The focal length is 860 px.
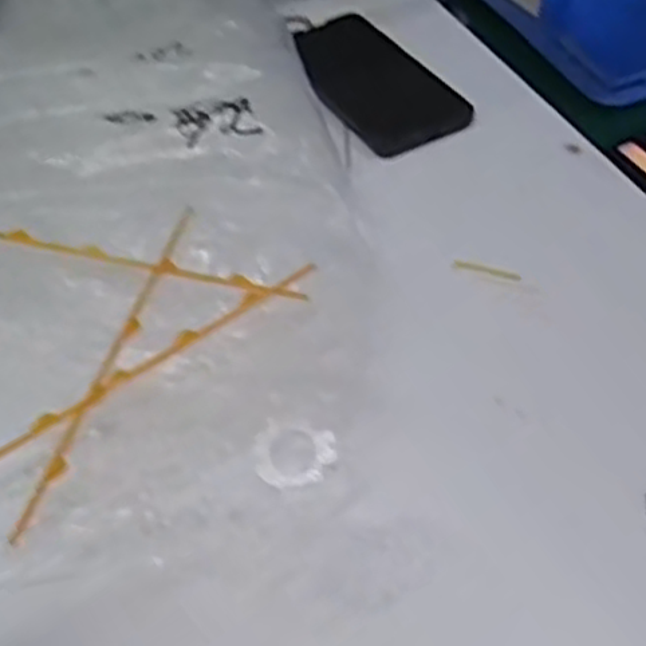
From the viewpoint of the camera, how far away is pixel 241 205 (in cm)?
47.6

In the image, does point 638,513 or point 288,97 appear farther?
point 288,97

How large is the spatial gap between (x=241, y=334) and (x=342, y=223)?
3.90 inches

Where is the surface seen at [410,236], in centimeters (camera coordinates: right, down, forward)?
(5.2, -5.2, 51.2)

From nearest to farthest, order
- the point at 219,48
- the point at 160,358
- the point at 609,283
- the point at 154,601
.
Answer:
the point at 154,601 < the point at 160,358 < the point at 609,283 < the point at 219,48

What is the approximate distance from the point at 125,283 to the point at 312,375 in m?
0.109

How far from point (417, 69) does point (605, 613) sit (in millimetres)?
411

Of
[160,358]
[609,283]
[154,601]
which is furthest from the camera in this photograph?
[609,283]

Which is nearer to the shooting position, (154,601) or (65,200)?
(154,601)

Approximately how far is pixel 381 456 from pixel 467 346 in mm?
90

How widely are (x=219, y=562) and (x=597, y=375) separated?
0.704 feet

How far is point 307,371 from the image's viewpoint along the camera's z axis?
0.429 metres

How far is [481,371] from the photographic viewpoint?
443 millimetres

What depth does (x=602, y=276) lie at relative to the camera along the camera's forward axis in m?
0.491

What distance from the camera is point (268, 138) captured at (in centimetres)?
50.1

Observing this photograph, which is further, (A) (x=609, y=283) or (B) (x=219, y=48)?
(B) (x=219, y=48)

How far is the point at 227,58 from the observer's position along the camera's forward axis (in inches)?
20.73

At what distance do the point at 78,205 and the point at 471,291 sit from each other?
0.720ft

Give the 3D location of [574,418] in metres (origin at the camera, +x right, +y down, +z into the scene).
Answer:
(0.126, 0.048, 0.432)

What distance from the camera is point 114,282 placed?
44.2 cm

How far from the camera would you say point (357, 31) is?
26.09 inches

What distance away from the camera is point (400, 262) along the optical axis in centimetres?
49.3

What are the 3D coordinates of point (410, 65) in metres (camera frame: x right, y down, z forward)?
(0.065, -0.190, 0.630)
